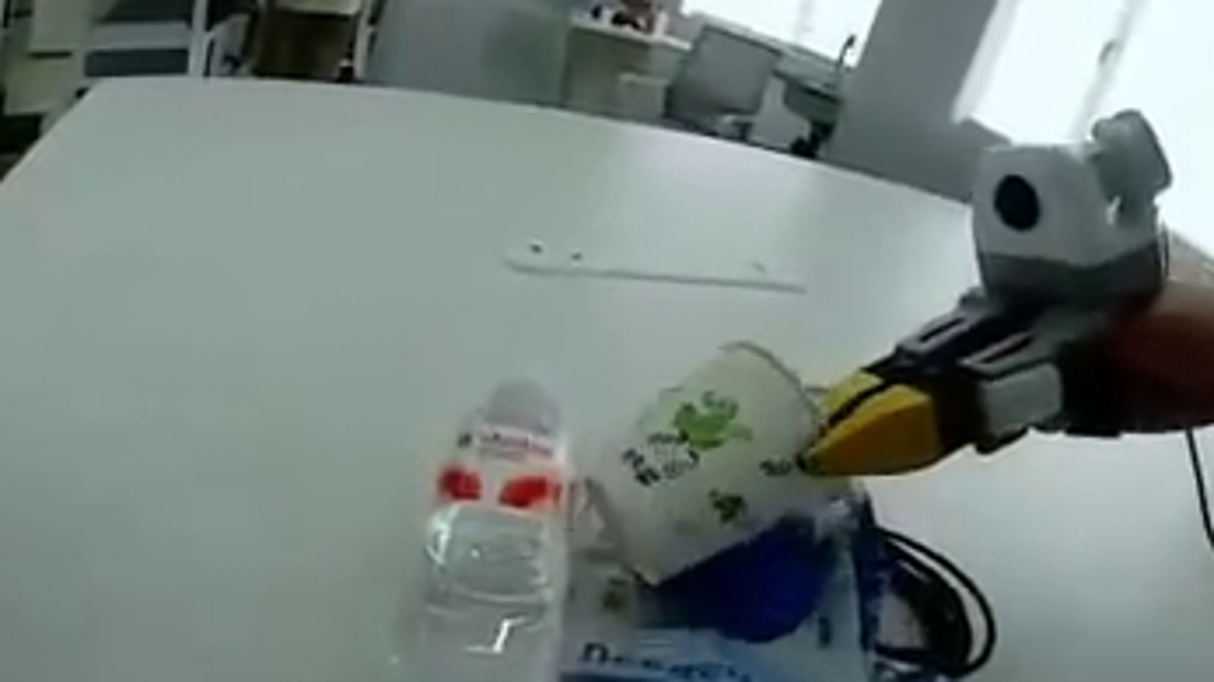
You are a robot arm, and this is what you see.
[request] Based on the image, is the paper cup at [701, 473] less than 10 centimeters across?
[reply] Yes.
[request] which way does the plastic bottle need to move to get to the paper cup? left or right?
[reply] Right.
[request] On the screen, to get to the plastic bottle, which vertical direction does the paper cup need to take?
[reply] Down.
